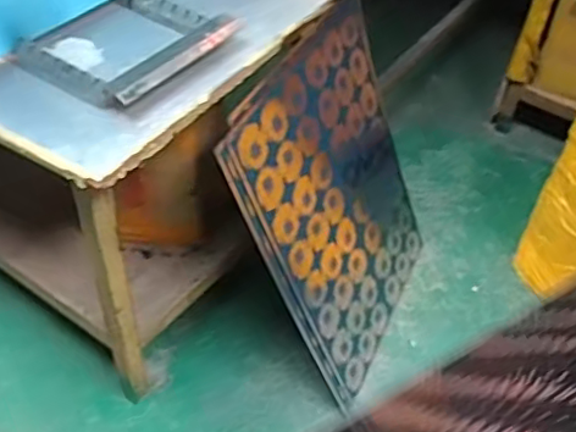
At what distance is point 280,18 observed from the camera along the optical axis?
2.830ft

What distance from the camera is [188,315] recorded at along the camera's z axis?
3.632 ft

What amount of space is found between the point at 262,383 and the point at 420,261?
380mm

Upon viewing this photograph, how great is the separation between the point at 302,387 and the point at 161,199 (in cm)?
35.2

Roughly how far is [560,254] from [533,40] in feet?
1.464

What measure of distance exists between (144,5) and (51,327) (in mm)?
537

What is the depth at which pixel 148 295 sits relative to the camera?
3.420ft

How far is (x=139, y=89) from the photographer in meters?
0.724

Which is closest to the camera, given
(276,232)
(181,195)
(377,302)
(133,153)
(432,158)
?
(133,153)

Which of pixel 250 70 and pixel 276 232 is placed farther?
pixel 276 232

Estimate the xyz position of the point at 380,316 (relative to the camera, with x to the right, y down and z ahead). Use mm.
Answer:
(151, 166, 1124)

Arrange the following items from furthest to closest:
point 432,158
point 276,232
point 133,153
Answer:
1. point 432,158
2. point 276,232
3. point 133,153

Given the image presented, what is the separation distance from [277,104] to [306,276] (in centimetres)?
23.6

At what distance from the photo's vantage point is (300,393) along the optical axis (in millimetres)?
1037

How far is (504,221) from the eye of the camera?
4.638 feet

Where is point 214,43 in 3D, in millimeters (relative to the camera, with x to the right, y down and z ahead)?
(-83, -192, 794)

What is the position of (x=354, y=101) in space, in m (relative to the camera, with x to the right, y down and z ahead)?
(0.097, -0.165, 1.026)

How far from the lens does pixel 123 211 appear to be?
1.022 meters

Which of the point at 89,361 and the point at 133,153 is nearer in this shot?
the point at 133,153

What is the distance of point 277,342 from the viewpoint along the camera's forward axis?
1.082 meters

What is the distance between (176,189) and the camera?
97.8 centimetres

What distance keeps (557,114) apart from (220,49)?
857 mm

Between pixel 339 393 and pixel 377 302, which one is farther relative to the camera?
pixel 377 302
